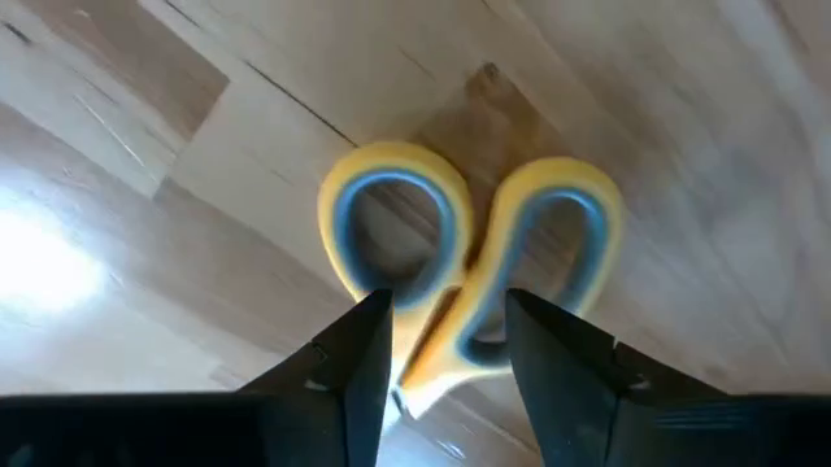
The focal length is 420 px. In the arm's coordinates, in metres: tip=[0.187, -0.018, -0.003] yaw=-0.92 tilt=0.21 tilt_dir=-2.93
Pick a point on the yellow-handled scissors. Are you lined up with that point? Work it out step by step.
Yellow-handled scissors: pixel (455, 358)
Spot straight below the gripper: (457, 290)
Offset right in the picture ~ 0.000 m
Offset up in the picture ~ -0.024 m
Picture right, in the arm's axes = (cos(yaw), sin(yaw)) = (cos(-0.92), sin(-0.92)) = (0.606, -0.796)
Picture up, in the arm's axes = (-sin(yaw), cos(yaw)) = (0.796, 0.606)
Move = offset right * picture right + offset up * picture up = 0.000 * (0.606, -0.796) + (-0.024) * (0.796, 0.606) = (-0.019, -0.015) m
Goal = tip + move = (0.187, -0.018) + (-0.019, -0.015) = (0.168, -0.033) m
Distance to move = sqrt((-0.019)**2 + (-0.015)**2) = 0.024 m
Lined up (within 0.02 m)? 0.024 >= 0.02, so no
